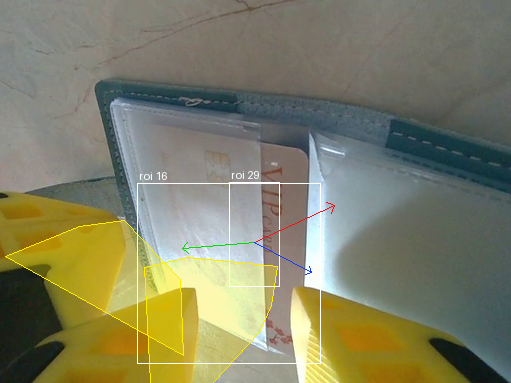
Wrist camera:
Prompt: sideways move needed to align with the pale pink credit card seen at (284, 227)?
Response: right by 0.5 in

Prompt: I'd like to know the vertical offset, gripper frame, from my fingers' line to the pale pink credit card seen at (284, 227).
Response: up by 0.6 in

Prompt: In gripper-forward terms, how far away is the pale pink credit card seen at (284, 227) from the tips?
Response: around 0.5 in

